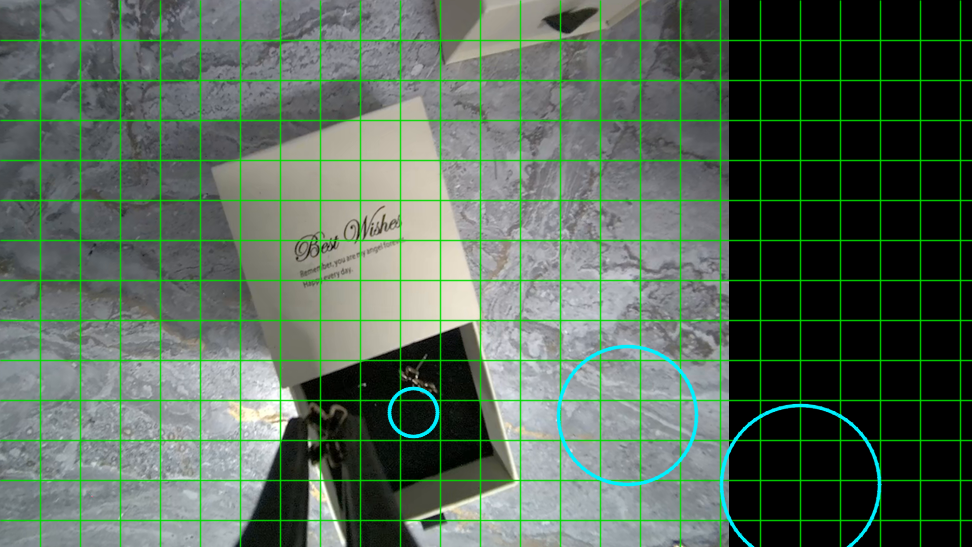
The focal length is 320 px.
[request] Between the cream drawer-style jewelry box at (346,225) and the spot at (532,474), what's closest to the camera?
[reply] the cream drawer-style jewelry box at (346,225)
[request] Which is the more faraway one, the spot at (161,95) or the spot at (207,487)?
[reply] the spot at (207,487)
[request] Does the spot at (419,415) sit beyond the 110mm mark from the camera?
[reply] yes
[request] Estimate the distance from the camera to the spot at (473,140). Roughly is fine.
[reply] 153mm
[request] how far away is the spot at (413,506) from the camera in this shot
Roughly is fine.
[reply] 137mm
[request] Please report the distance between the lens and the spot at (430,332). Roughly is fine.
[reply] 121mm
